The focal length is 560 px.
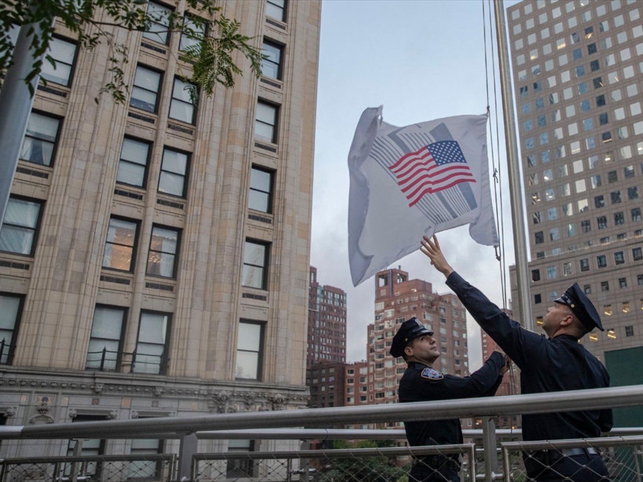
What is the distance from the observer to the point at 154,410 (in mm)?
20279

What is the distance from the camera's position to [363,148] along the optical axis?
763cm

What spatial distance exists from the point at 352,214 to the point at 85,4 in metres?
3.79

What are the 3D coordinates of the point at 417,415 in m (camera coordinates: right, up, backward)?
(0.52, -0.95, -3.02)

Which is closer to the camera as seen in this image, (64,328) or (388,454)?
(388,454)

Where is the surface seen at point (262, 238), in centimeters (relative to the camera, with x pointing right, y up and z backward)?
(-248, 13, -2413)

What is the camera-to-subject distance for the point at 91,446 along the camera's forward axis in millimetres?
19250

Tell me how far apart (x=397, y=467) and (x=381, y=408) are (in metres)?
0.97

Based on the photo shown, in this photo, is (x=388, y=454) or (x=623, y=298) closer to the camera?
(x=388, y=454)

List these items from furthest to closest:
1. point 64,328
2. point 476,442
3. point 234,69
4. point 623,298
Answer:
point 623,298
point 64,328
point 234,69
point 476,442

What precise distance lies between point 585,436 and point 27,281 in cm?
2032

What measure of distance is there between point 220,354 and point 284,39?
1537 centimetres

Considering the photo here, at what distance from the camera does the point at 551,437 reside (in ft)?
10.4

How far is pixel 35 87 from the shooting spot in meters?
5.60

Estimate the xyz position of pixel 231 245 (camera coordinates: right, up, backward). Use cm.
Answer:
(-362, -18, -2306)

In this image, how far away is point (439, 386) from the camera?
4.00 metres

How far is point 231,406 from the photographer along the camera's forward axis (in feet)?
69.7

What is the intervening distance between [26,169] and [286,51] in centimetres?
1283

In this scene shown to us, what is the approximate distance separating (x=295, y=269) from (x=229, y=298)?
3614 millimetres

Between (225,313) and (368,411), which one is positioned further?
(225,313)

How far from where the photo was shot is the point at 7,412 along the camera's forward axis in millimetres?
18056

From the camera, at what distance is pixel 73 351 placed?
19619mm

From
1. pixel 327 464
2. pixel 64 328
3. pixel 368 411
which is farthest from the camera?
pixel 64 328
